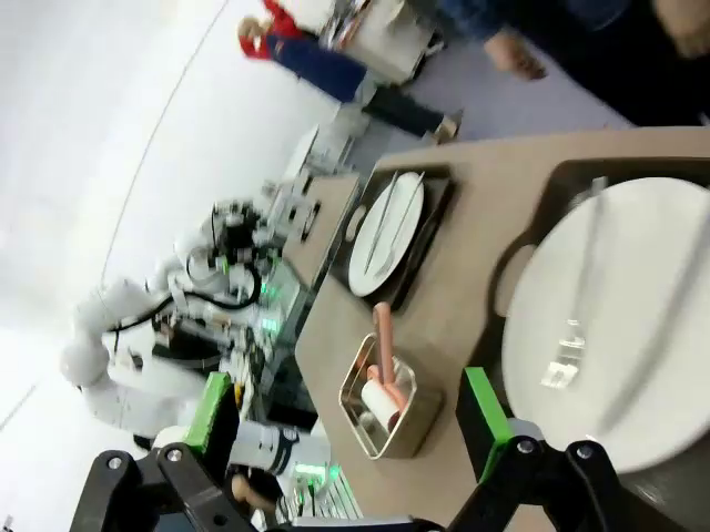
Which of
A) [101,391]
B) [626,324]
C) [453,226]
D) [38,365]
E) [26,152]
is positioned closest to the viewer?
[626,324]

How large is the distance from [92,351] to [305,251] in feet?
5.41

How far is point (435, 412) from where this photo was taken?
47.3 cm

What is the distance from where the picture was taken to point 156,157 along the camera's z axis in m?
4.33

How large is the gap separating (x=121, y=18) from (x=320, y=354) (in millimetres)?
5025

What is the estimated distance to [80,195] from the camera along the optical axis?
4.08 meters

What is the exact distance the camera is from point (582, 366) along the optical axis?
319 mm

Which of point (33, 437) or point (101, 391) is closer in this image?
point (101, 391)

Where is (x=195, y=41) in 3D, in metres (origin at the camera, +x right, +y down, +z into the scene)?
(-1.936, -2.766, 4.033)

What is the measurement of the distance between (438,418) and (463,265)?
21.3cm

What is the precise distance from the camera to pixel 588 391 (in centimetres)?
30.3

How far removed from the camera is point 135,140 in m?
4.17

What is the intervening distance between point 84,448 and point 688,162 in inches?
158.82

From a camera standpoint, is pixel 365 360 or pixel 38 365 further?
pixel 38 365

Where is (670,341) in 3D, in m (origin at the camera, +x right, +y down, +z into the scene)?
(0.248, 0.056, 0.247)

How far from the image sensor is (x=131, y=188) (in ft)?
14.11

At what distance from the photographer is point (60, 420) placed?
9.438 ft

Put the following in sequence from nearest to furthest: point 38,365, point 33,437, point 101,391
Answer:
point 101,391
point 33,437
point 38,365

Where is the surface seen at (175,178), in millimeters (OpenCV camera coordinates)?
(-2204, -1126, 4494)

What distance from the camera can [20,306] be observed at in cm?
400.3

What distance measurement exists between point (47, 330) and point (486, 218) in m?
5.30

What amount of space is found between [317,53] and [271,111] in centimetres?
238.3
